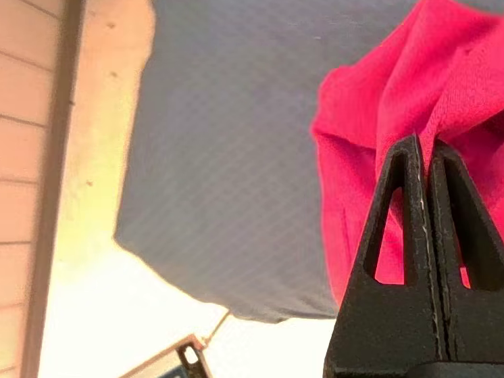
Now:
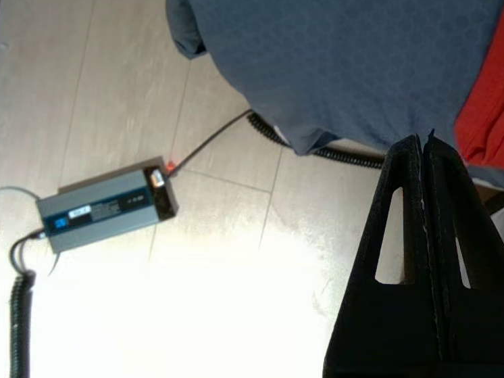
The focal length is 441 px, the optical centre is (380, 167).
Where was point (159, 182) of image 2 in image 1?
[193, 358]
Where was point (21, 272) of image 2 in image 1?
out of view
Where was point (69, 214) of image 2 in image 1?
out of view
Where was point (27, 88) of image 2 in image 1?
[79, 295]
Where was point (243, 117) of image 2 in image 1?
hidden
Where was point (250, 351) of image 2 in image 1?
out of view
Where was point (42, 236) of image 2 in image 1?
out of view
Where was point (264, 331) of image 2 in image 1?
out of view
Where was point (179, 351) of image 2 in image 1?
out of view
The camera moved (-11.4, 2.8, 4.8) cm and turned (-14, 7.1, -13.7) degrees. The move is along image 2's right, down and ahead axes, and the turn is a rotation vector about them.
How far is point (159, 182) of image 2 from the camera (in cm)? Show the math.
Match in image 1: (193, 358)
Lens distortion: small
Without the rotation = (193, 358) rotated by (14, -7.1, 13.7) degrees = (110, 194)
Disparity in x = 110 - 159 = -49 px
Pixels from centre = 110 - 380 = -270 px
Depth = (focal length * move right - pixels from centre * move ahead) / disparity = (441 * (-11.4) - (-270) * 4.8) / (-49) = (-5027.4 - (-1296)) / (-49) = -3731.4 / (-49) = 76.2 cm
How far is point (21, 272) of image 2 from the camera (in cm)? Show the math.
Match in image 1: out of view, so can't triangulate
Depth by eye ~ 81.0 cm
